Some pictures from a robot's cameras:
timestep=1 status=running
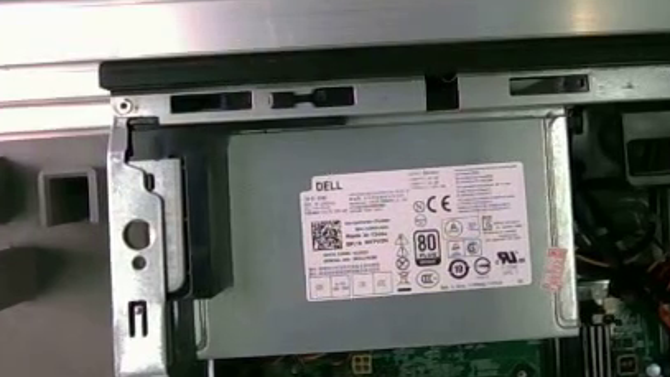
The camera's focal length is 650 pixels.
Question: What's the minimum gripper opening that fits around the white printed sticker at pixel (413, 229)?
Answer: 1.7 in.

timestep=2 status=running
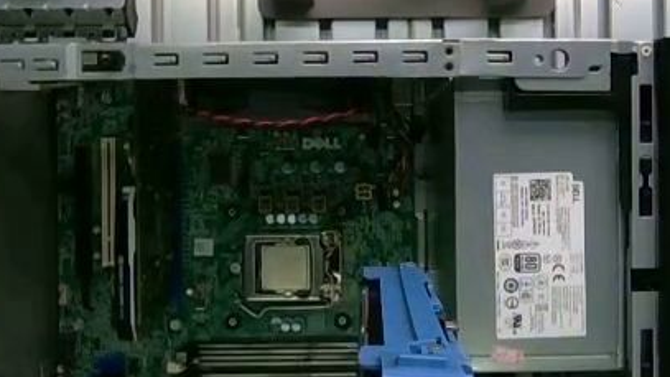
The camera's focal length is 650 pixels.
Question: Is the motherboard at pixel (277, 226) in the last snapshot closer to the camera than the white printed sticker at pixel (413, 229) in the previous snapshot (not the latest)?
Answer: Nope.

